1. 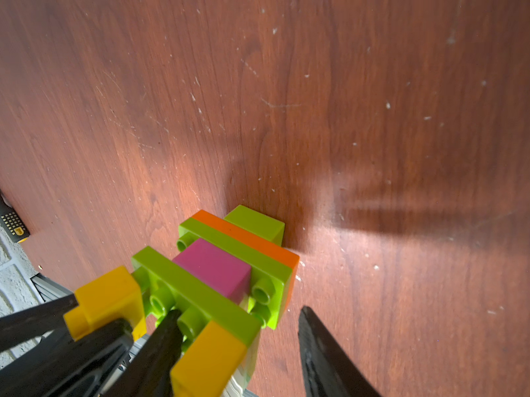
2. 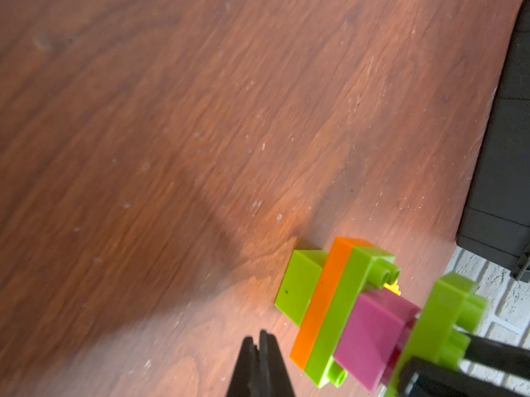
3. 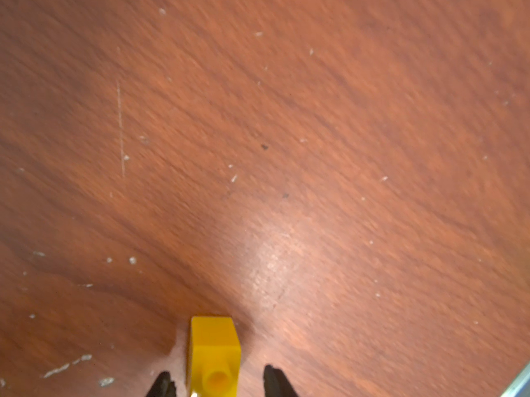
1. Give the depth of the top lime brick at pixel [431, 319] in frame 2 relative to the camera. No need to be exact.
92 millimetres
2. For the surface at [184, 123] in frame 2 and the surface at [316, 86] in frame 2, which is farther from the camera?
The surface at [316, 86] in frame 2
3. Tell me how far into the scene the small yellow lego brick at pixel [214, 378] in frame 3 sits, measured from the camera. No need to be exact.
80 millimetres
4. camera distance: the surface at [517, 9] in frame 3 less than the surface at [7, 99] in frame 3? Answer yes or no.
No
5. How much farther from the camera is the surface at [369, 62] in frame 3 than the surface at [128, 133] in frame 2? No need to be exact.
41 millimetres
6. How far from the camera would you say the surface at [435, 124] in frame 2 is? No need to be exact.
217 millimetres
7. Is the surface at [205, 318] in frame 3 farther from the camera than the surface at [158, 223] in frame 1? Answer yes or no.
No
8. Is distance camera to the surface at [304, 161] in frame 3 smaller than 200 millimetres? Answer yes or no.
Yes
